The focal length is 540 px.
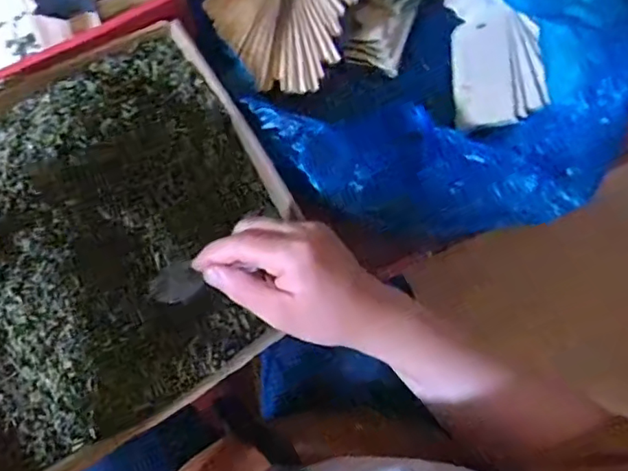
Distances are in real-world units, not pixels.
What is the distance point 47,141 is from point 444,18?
0.417 metres

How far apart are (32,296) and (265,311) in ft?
0.589

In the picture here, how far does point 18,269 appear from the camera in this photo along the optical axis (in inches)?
14.79

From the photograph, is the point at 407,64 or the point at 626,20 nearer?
the point at 626,20

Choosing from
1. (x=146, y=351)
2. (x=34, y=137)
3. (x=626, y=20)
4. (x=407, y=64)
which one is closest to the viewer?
(x=34, y=137)

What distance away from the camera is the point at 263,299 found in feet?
1.205

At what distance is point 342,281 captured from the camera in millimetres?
366

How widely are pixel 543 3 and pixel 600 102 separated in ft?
0.308

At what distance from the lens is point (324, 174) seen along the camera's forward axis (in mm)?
447

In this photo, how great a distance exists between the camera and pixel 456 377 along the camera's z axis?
0.399 meters

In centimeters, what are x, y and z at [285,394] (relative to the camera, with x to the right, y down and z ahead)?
(-3.5, 18.0, 62.4)

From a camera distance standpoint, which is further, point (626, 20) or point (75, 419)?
point (626, 20)

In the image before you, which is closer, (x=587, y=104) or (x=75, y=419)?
(x=75, y=419)

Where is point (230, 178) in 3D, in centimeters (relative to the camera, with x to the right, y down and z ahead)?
(-7.1, -4.8, 44.7)

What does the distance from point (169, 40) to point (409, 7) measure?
0.242m

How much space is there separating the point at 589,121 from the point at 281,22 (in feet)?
0.879

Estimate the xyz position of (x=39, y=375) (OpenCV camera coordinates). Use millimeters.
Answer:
(-207, 107, 381)

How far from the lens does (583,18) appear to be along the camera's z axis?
453 millimetres

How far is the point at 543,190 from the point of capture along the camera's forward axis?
0.485m

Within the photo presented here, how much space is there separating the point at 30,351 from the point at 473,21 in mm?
517

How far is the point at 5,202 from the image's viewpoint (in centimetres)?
35.9

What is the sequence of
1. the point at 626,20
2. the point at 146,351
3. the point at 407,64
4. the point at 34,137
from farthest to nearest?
the point at 407,64, the point at 626,20, the point at 146,351, the point at 34,137

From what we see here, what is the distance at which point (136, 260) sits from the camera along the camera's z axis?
1.406ft
